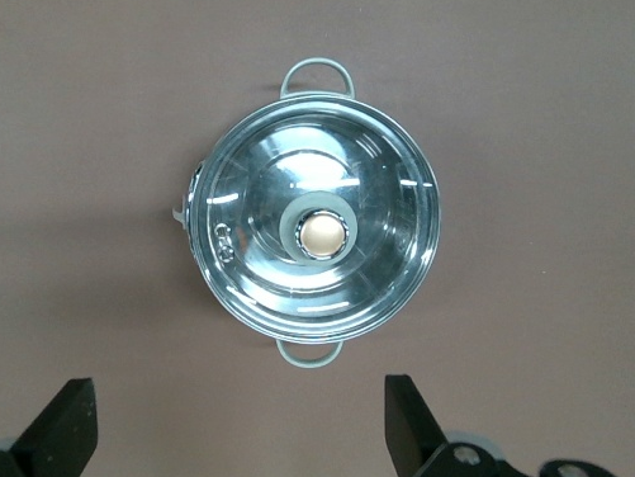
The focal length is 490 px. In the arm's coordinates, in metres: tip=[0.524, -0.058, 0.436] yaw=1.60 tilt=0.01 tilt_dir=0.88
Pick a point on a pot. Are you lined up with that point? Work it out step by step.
Pot: pixel (308, 216)
Where the gripper would land: (257, 216)
Error right in the image ≈ 0.047 m
Error up in the image ≈ 0.018 m
Image right, in the arm's axes = (cos(yaw), sin(yaw)) = (cos(1.60), sin(1.60)) = (-0.029, 1.000)
Image up, in the arm's axes = (-sin(yaw), cos(yaw)) = (-1.000, -0.029)
Move = error right · image right + error up · image up = 0.047 · (-0.029, 1.000) + 0.018 · (-1.000, -0.029) = (-0.019, 0.046) m
New position = tip + move = (0.524, -0.058) + (-0.019, 0.046) = (0.505, -0.012) m
Distance to move = √((-0.019)² + 0.046²) = 0.050 m
Lined up (within 0.02 m)? 0.050 ≥ 0.02, so no
